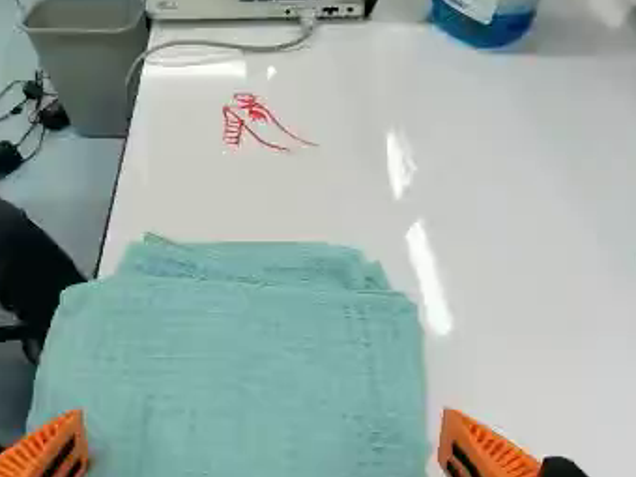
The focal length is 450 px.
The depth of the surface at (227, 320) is 22.8 centimetres.
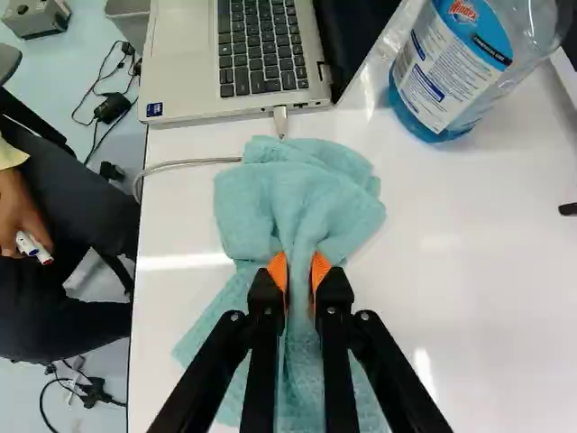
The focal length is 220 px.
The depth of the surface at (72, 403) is 84.4 centimetres.
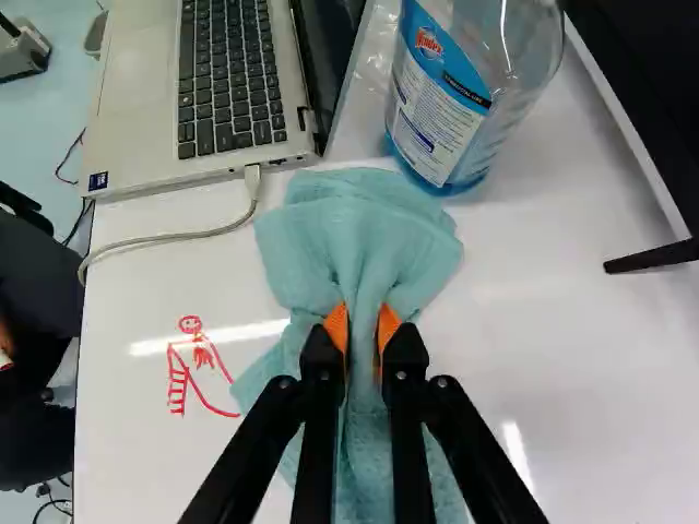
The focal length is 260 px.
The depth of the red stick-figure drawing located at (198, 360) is 20.4 centimetres.
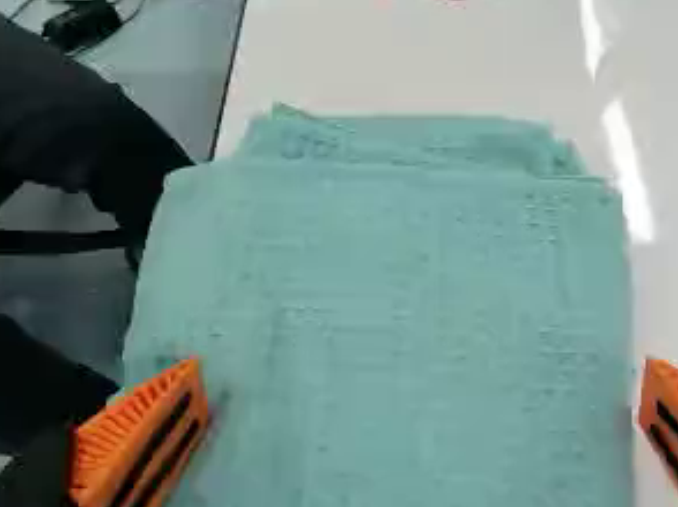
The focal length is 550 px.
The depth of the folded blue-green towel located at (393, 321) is 20.1 centimetres.
